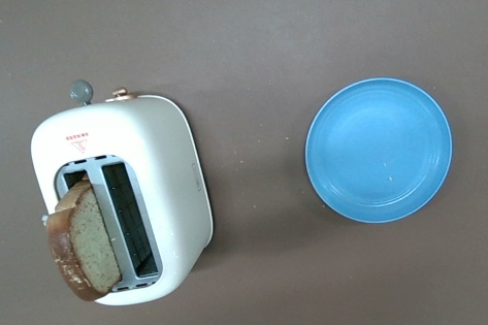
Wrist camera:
> To pick up the blue plate, how wide is it across in cm? No need to be exact. Just the number.
20
> Measure the straight-line distance from the toaster @ (130,142) to the blue plate @ (378,142). I need it in cm. No need to be exact. Just the number.
32
> Quick one: depth of the toaster in cm? No need to be exact. Just the number.
40
